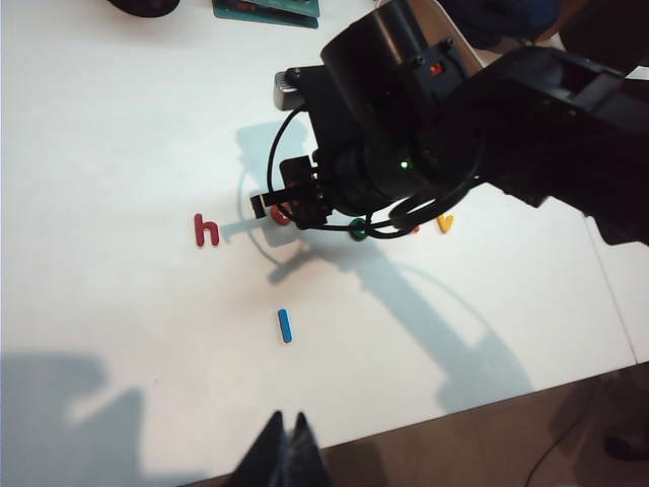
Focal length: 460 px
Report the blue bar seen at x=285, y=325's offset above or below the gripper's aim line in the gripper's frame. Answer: down 7.8 inches
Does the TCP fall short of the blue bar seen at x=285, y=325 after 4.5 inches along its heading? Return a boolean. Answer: true
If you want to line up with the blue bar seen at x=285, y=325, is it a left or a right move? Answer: left
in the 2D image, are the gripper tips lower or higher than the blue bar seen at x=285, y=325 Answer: lower
